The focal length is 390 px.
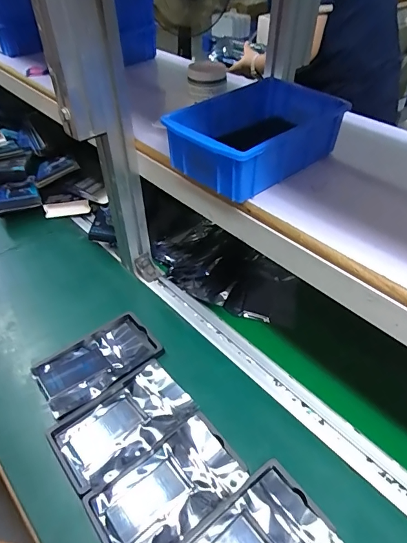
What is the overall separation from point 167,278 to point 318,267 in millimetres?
316

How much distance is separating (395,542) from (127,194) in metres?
0.541

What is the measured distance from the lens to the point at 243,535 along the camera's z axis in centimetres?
39.5

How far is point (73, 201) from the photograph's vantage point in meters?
0.795

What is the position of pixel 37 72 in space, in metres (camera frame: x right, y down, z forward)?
(-0.307, -0.368, 0.730)

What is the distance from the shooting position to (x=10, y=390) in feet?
1.715

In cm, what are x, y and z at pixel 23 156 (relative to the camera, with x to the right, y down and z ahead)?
(-39.6, -25.4, 86.8)

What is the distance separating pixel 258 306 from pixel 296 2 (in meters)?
0.467

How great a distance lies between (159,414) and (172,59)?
2.275ft

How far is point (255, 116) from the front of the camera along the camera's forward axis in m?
0.539

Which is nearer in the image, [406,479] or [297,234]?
[297,234]

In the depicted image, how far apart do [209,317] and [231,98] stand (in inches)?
12.21

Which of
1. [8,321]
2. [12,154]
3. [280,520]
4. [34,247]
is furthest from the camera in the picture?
[12,154]

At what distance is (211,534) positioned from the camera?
0.400 metres

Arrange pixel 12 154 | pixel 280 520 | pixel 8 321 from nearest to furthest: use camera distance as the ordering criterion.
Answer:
pixel 280 520 → pixel 8 321 → pixel 12 154

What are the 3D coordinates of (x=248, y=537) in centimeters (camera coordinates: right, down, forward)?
(4.5, 26.5, 39.3)

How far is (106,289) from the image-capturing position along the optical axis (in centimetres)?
65.6

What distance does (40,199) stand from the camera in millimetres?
786

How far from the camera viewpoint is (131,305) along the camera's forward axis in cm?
62.2

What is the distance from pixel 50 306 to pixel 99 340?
4.88 inches

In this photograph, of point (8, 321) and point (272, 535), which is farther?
point (8, 321)

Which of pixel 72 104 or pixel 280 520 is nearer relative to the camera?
pixel 280 520

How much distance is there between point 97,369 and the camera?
20.98 inches
